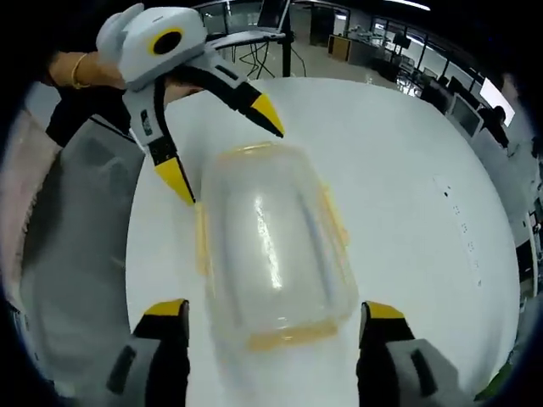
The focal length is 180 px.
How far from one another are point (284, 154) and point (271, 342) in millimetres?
257

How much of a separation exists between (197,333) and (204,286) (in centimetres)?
5.9

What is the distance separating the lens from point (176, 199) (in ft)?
0.772

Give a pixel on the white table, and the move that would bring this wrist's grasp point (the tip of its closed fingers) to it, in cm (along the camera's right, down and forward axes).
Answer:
[407, 195], offset (21.2, -9.2, 10.7)

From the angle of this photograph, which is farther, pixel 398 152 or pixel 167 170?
pixel 398 152

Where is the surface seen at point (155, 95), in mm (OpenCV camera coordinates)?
(-101, -105, 102)

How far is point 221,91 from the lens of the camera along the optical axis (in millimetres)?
134

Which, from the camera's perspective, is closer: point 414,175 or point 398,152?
point 414,175

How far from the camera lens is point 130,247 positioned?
202 mm

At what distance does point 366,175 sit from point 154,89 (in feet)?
0.969

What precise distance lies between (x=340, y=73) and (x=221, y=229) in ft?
11.895

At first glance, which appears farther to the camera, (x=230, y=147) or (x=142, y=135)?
(x=230, y=147)

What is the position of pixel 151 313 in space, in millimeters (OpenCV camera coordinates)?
(-66, 52, 70)

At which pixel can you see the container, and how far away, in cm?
(271,246), 20.4 cm

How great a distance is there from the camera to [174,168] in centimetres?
12.8

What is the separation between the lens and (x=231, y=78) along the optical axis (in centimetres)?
12.5

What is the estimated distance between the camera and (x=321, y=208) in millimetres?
225

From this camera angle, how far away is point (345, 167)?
257 millimetres

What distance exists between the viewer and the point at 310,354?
0.147 m
